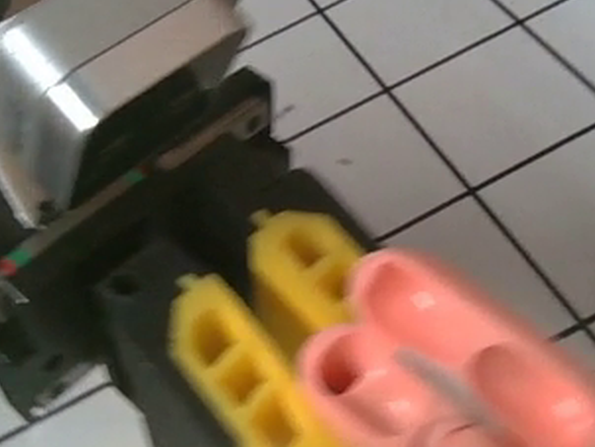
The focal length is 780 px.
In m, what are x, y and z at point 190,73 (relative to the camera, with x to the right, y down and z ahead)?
(-0.019, -0.027, 0.139)

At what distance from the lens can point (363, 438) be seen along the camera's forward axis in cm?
16.0

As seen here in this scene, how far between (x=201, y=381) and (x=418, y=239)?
0.284 m

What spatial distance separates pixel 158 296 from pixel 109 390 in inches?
10.52

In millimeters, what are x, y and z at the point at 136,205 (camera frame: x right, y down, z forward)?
(-39, -4, 190)

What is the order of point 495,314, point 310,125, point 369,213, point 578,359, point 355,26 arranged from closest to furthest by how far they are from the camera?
point 495,314 → point 578,359 → point 369,213 → point 310,125 → point 355,26

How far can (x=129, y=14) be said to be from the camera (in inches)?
5.11

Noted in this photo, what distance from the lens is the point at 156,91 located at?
13.4cm

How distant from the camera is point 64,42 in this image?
0.125 metres

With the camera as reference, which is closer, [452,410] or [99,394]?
[452,410]

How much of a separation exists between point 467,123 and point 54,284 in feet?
1.138

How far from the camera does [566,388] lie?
14.0cm

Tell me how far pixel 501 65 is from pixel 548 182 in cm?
9.7

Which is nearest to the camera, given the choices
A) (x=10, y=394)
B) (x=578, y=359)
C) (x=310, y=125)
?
(x=10, y=394)

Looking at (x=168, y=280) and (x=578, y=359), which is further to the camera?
(x=578, y=359)

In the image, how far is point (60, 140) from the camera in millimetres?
130

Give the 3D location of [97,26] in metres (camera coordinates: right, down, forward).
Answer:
(-0.033, -0.032, 0.128)

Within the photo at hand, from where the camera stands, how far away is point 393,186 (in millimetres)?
461

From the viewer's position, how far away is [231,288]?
205mm

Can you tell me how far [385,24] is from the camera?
543 millimetres

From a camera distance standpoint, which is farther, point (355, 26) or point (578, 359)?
point (355, 26)

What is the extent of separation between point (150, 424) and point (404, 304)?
0.074 metres

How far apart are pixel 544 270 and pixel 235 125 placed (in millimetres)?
250
